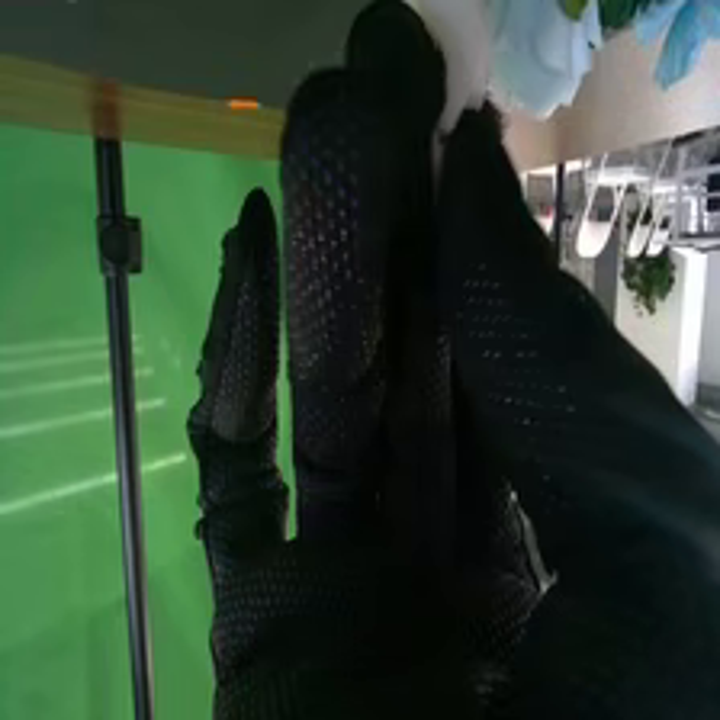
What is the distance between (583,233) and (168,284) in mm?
2624

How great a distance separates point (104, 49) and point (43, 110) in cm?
11.2

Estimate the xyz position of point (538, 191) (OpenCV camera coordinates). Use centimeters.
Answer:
(125.7, -67.3, 259.6)

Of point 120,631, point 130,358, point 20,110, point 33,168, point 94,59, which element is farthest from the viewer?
point 120,631

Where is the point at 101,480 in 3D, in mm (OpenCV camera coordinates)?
(-771, 203, 1058)

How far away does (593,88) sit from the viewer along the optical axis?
0.870 ft

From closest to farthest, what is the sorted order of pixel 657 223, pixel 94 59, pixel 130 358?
pixel 94 59
pixel 130 358
pixel 657 223

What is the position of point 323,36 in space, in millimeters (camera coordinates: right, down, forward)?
(-23, -102, 205)

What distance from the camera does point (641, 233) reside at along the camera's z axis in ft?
9.613

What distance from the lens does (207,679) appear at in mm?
1314

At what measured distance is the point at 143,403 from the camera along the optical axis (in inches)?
43.01

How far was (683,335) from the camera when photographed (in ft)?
11.629

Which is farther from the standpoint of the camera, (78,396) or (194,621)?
(194,621)

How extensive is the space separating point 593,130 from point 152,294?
1118 millimetres

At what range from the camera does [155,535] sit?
3.796ft

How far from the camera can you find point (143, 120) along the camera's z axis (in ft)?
0.947

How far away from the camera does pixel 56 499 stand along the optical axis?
100.4 centimetres

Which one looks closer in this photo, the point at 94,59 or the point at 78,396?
the point at 94,59

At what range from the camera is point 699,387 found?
3641mm

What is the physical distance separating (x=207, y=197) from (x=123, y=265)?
2.769ft

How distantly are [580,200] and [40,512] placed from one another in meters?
2.914

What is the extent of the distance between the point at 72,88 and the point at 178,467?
41.78 inches
